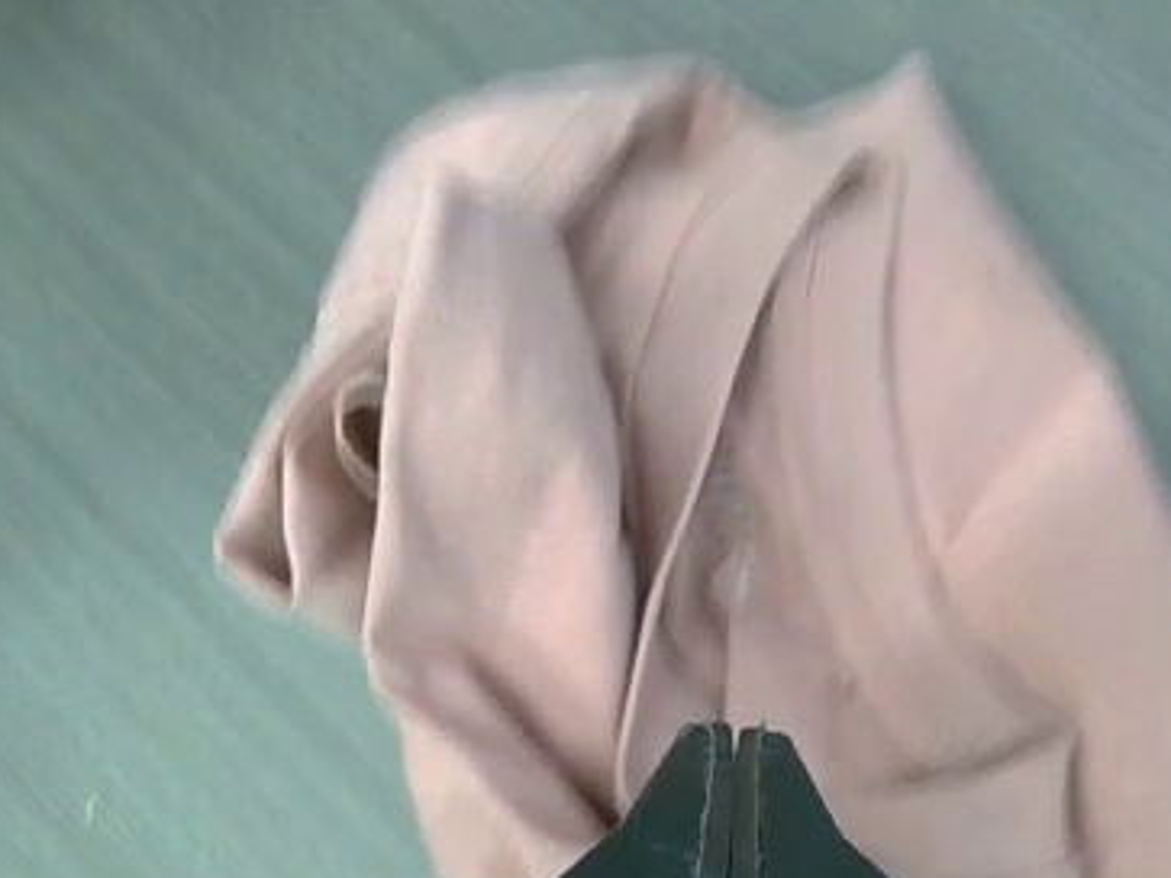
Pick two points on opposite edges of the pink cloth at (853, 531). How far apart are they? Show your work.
Real span ≈ 17.7 cm
Opposite edges: (404, 739), (1128, 405)
Span in pixels = √((1128 − 404)² + (739 − 405)²) = 797 px
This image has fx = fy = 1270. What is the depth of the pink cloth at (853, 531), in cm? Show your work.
Depth = focal length × real span ÷ span in pixels = 1270 × 17.7 ÷ 797 = 28.2 cm
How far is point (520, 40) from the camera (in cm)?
34.2
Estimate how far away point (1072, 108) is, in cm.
32.3
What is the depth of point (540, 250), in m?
0.241
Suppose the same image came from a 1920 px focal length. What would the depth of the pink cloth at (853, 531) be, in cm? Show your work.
Depth = focal length × real span ÷ span in pixels = 1920 × 17.7 ÷ 797 = 42.6 cm
